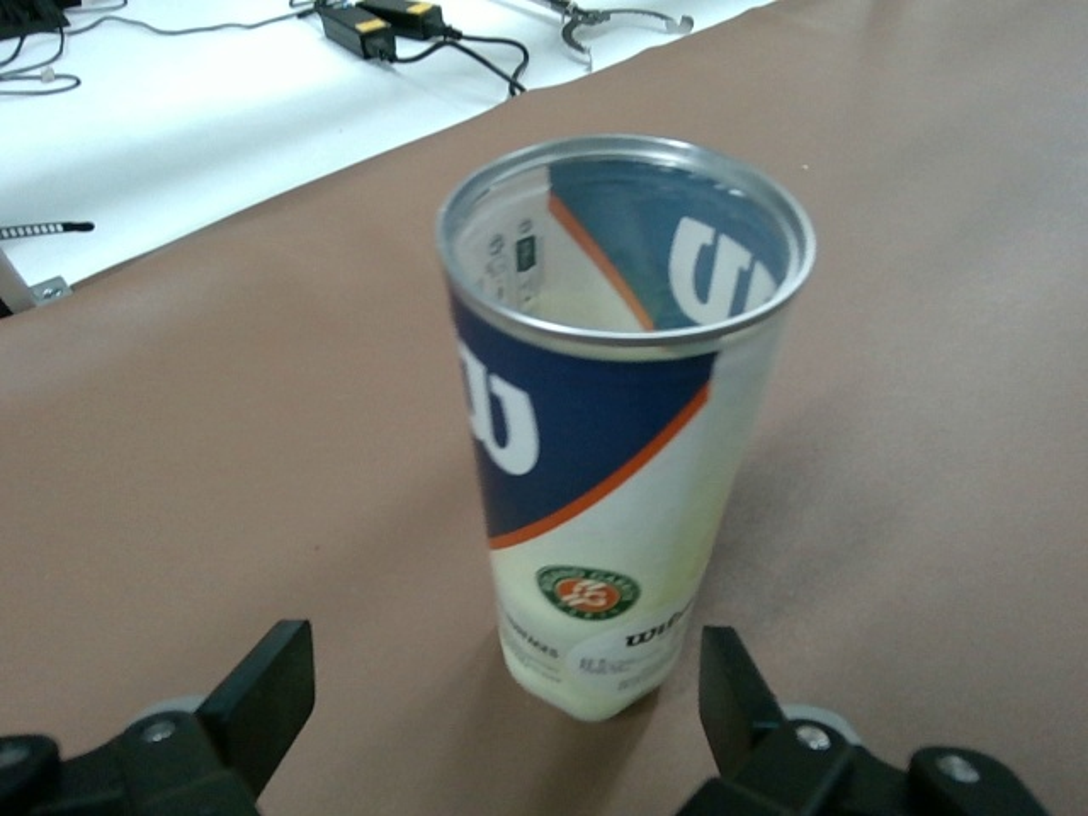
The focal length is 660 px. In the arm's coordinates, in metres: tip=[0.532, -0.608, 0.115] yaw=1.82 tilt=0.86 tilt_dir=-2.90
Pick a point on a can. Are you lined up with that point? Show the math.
Can: at (619, 427)
Where the gripper would land, going straight down: (525, 791)
Error right in the picture ~ 0.024 m
Error up in the picture ~ 0.018 m
Picture right, in the arm's axes = (cos(yaw), sin(yaw)) = (cos(1.82), sin(1.82)) = (-0.247, 0.969)
Picture up, in the arm's axes = (-sin(yaw), cos(yaw)) = (-0.969, -0.247)
Move = error right * picture right + error up * picture up = 0.024 * (-0.247, 0.969) + 0.018 * (-0.969, -0.247) = (-0.023, 0.019) m
New position = tip + move = (0.532, -0.608) + (-0.023, 0.019) = (0.509, -0.589) m
Length of the move = sqrt((-0.023)**2 + 0.019**2) = 0.030 m
Lined up (within 0.02 m)? 0.030 >= 0.02, so no
